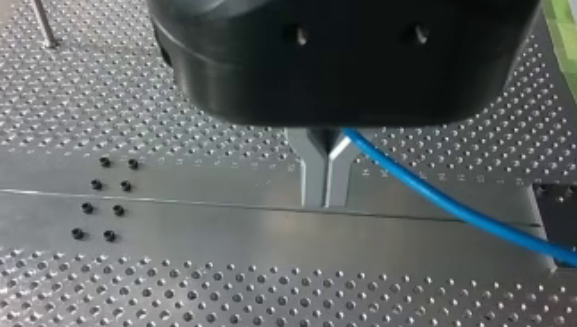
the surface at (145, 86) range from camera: 65.5 cm
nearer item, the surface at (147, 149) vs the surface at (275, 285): the surface at (275, 285)
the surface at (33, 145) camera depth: 58.8 cm
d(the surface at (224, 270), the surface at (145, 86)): 27.4 cm
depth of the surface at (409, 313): 47.2 cm
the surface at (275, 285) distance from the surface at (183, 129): 22.1 cm
